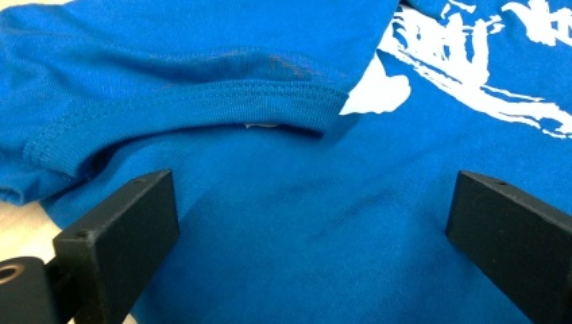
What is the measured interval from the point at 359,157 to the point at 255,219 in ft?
0.133

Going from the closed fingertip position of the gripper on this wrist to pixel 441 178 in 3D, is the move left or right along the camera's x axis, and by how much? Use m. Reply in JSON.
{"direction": "right", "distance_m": 0.041}

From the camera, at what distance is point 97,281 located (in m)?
0.054

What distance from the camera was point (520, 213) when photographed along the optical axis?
2.54 inches

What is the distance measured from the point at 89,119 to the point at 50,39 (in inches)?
1.75

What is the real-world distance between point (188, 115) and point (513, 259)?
100 millimetres

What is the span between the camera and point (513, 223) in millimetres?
67

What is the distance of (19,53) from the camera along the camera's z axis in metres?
0.110

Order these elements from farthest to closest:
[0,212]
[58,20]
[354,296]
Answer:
[58,20], [0,212], [354,296]

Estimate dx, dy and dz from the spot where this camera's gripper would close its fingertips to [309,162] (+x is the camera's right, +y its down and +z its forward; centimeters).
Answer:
(-0.2, -0.7, -1.5)

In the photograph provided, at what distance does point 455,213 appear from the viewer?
0.084 meters

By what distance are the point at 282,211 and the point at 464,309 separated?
5.7 centimetres

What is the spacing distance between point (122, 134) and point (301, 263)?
70 millimetres

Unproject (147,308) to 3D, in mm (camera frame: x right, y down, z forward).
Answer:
(-37, 40, 79)

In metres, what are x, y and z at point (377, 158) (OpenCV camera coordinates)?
(0.031, -0.001, 0.099)

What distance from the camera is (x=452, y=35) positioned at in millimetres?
131

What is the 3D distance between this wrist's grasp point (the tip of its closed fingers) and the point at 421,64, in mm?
68

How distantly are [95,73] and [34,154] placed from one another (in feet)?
0.122

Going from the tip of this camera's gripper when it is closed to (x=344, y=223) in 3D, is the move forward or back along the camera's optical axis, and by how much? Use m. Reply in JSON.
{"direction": "back", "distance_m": 0.025}

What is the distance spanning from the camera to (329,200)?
0.092 meters

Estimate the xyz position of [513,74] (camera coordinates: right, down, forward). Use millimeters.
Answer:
(93, -36, 118)

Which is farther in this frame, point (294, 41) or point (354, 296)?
point (294, 41)

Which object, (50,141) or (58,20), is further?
(58,20)

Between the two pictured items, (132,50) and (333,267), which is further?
(132,50)

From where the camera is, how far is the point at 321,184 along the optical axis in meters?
0.095

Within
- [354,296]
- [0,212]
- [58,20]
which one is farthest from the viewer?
[58,20]

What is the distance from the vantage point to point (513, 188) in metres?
0.071
